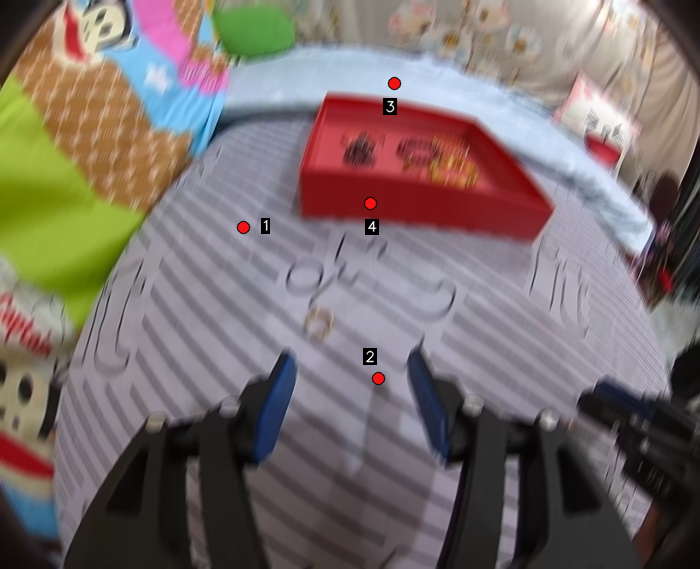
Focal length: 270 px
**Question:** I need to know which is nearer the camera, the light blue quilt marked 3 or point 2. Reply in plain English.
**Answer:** Point 2, I think.

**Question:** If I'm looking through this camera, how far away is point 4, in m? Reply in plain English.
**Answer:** It's about 0.208 m away.

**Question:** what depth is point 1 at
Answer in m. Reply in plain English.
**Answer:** About 0.209 m from the camera.

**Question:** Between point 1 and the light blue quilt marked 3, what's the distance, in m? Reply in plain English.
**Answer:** Close to 0.498 m.

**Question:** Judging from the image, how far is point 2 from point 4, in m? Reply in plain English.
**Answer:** I get 0.133 m.

